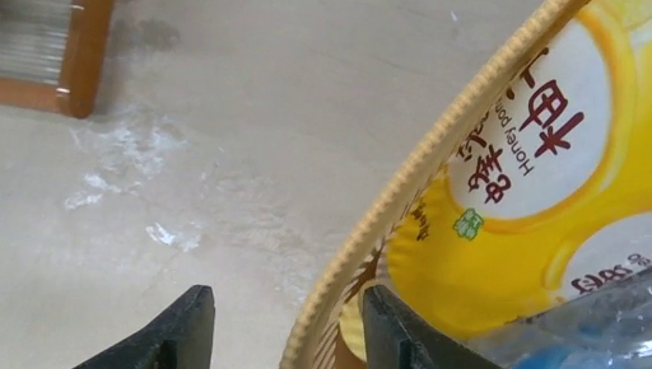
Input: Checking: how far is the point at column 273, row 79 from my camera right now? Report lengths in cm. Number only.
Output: 44.6
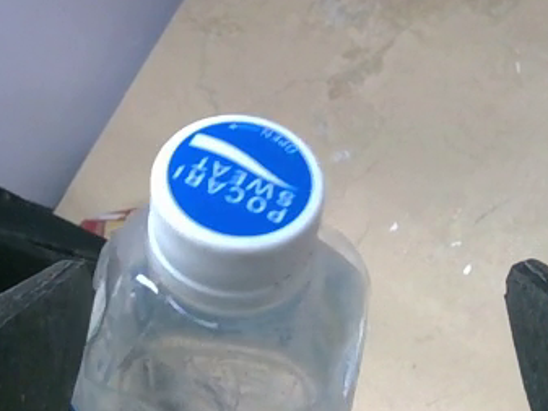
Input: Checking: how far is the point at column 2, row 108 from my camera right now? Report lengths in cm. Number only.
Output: 78.3
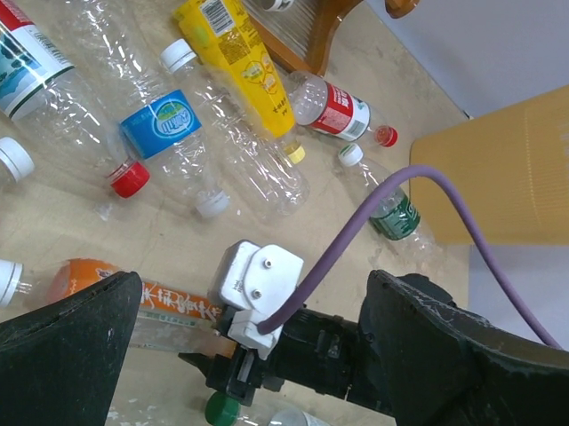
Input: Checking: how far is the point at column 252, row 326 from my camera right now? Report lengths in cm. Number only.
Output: 21.4
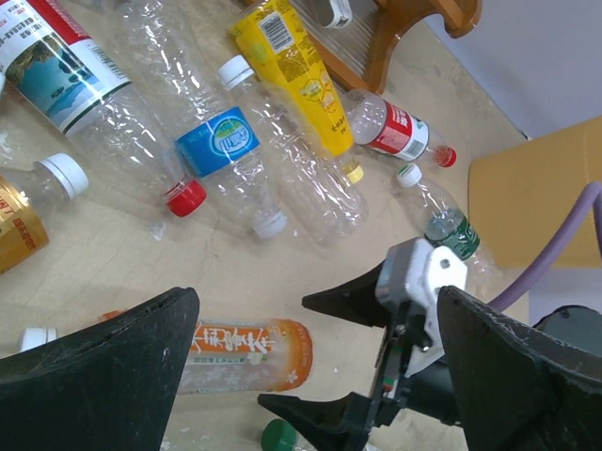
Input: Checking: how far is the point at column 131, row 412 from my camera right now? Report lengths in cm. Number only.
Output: 10.4
